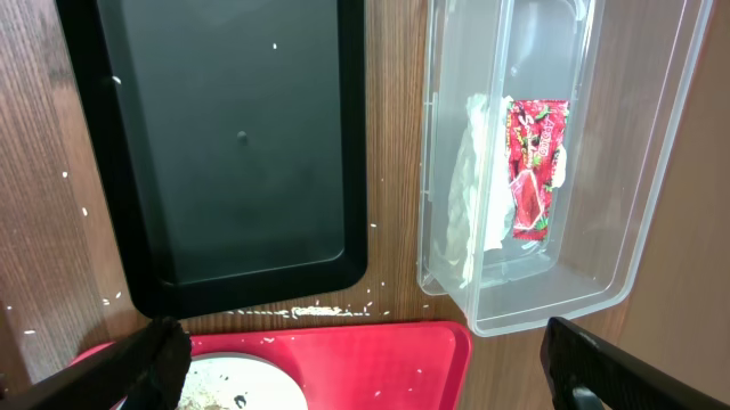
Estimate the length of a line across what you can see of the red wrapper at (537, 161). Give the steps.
Physical size ~ 12.9 cm
Edge pixels: (537, 100), (537, 239)
Apparent size = 239 - 100 = 139 px
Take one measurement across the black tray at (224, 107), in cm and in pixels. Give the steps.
Physical size ~ 20.6 cm
Edge pixels: (96, 159), (366, 156)
Apparent size = sqrt((366 - 96)**2 + (159 - 156)**2) = 270 px
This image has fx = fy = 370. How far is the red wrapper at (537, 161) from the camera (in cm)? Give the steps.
Distance from the camera = focal length * physical size / apparent size = 370 * 12.9 / 139 = 34.3 cm
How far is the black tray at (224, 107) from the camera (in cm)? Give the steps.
Distance from the camera = focal length * physical size / apparent size = 370 * 20.6 / 270 = 28.2 cm
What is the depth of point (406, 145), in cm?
34.8
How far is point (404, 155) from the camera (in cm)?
35.0
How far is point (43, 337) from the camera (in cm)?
29.8
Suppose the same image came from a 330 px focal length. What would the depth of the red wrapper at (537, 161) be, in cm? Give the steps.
Distance from the camera = focal length * physical size / apparent size = 330 * 12.9 / 139 = 30.6 cm
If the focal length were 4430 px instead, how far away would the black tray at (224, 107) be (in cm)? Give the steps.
Distance from the camera = focal length * physical size / apparent size = 4430 * 20.6 / 270 = 338.0 cm
